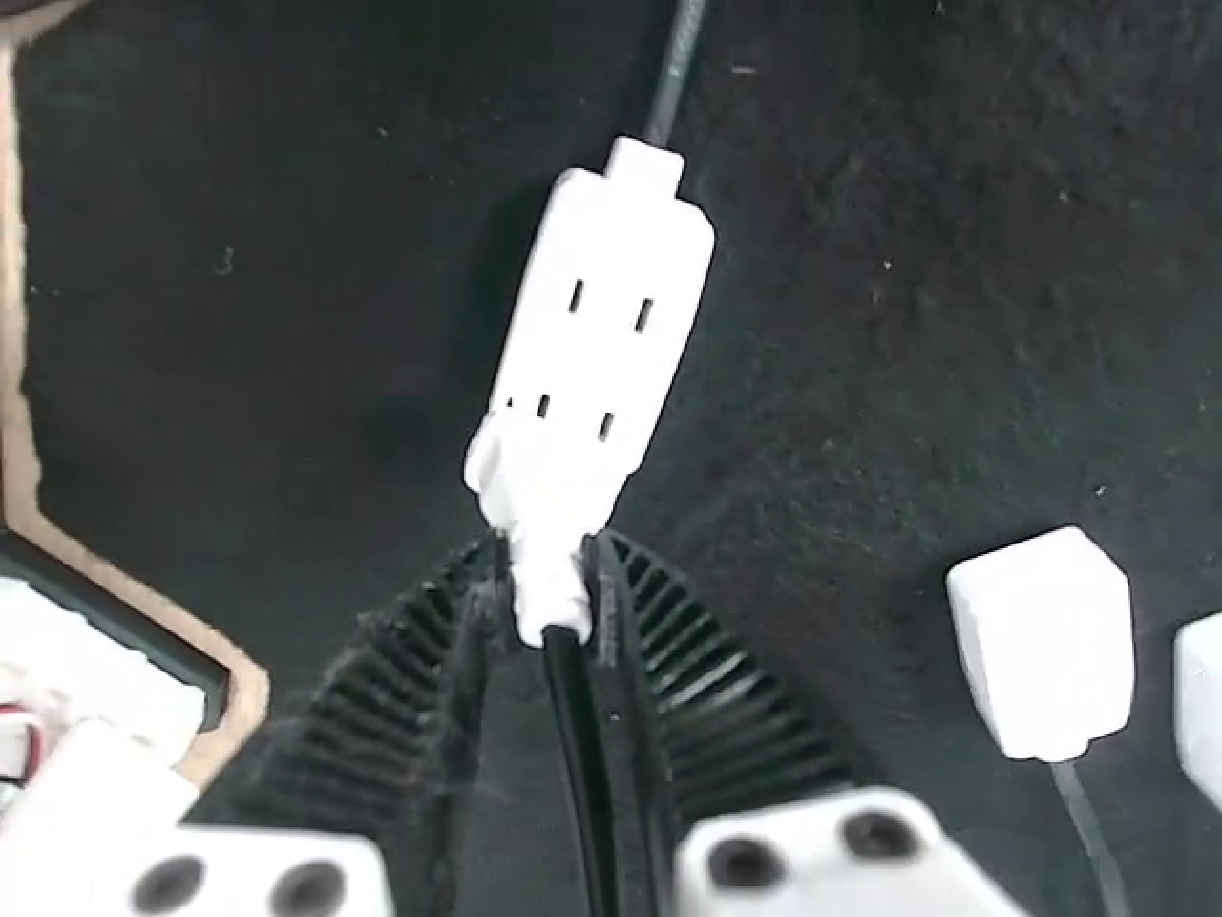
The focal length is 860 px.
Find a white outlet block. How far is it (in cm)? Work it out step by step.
Pixel: (596, 344)
Opposite edges: (500, 365), (658, 417)
Size in pixels = √((658 − 500)² + (417 − 365)²) = 166 px
Physical size ≈ 2.9 cm
Depth = focal length × physical size ÷ size in pixels = 860 × 2.9 ÷ 166 = 15.0 cm
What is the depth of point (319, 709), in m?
0.093
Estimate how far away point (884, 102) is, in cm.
15.1
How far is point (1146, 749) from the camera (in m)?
0.223
